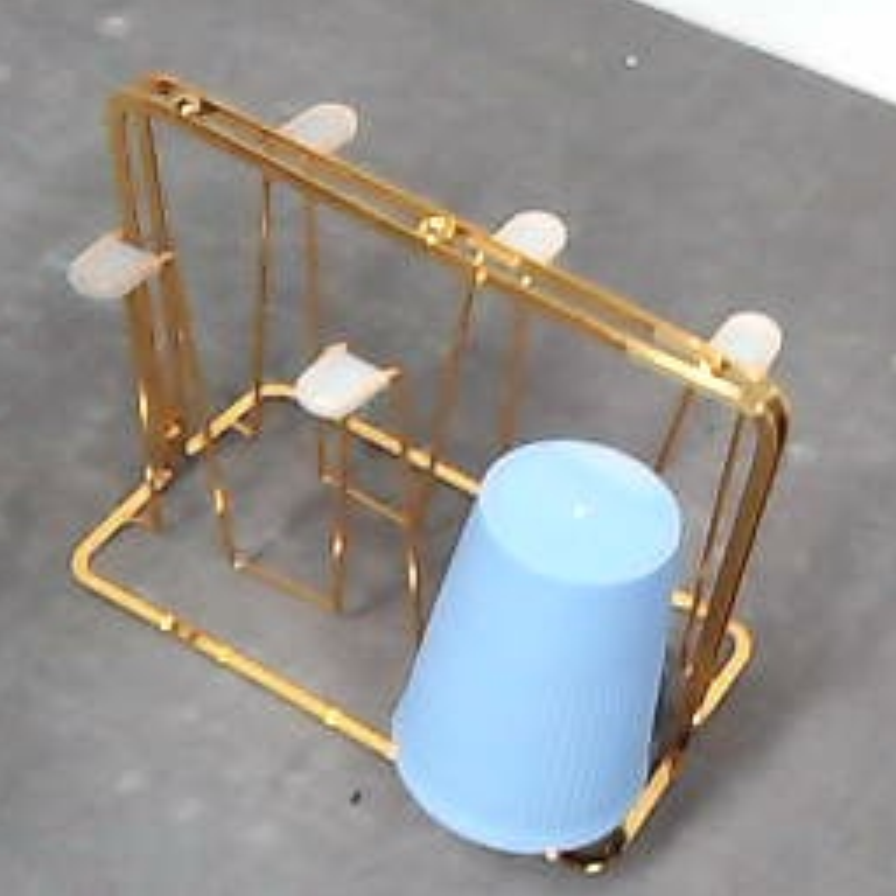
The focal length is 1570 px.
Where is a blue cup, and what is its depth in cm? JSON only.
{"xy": [523, 719], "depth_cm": 42.2}
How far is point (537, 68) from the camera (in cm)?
78.9
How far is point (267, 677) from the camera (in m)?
0.551
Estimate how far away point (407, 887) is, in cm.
51.3
